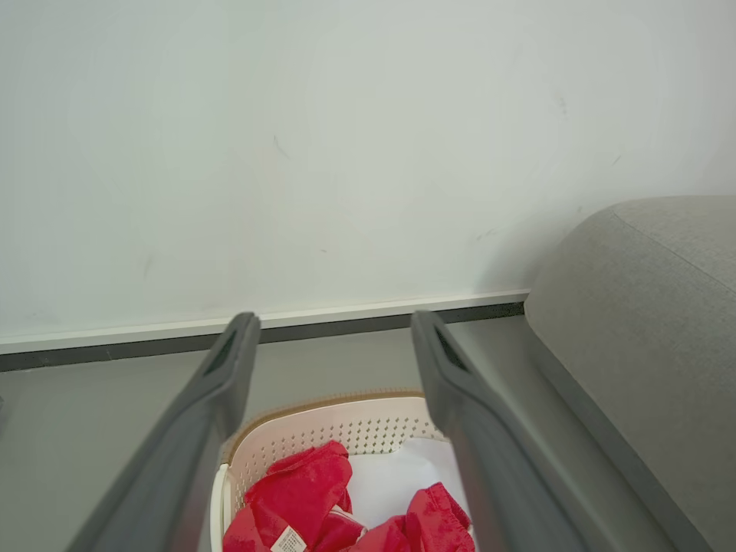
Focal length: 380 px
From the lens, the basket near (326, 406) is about 18 inches away.
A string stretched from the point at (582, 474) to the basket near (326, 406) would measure 17 inches.
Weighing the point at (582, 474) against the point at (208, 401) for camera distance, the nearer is the point at (208, 401).
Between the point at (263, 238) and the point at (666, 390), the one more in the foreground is the point at (666, 390).
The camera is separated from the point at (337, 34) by 18 inches.
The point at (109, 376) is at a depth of 23 inches.
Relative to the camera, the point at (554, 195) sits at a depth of 28 inches.
